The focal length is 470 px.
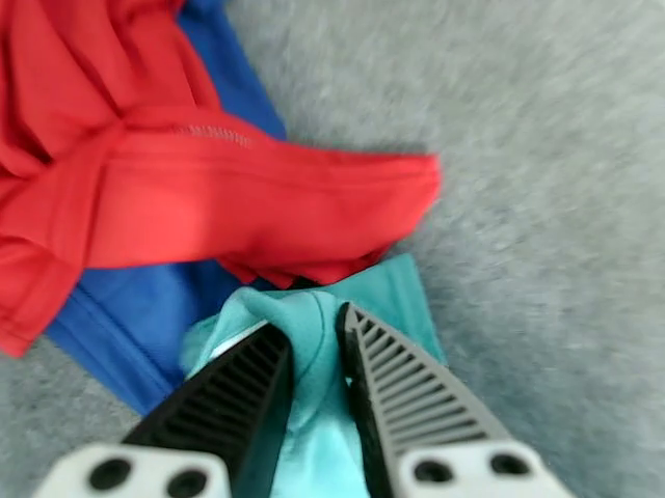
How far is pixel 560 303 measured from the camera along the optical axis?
0.265 meters

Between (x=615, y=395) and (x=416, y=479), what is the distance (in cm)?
24.9

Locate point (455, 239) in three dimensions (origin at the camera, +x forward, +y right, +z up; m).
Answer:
(0.260, 0.072, 0.003)

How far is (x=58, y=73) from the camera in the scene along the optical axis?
0.204 meters

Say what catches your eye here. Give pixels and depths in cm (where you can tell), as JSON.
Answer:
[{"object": "blue shirt", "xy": [147, 323], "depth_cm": 23.0}, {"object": "teal shirt", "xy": [313, 416]}, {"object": "red shirt", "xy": [157, 187], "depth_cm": 19.5}]

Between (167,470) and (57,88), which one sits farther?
(57,88)

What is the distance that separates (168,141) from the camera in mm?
197

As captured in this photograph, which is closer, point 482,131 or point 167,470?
point 167,470

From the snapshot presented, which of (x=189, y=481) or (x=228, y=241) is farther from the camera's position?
(x=228, y=241)

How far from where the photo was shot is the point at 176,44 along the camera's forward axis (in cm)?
23.2

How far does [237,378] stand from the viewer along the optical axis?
0.101 m

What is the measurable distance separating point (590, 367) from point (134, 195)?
0.833 feet

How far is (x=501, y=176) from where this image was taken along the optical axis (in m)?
0.261

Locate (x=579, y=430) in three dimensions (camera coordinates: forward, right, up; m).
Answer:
(0.263, 0.142, -0.103)

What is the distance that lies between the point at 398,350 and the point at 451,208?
0.165m

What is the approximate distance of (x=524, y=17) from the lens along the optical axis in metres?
0.266

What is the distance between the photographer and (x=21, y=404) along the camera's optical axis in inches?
8.76

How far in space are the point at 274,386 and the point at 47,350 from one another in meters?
0.174
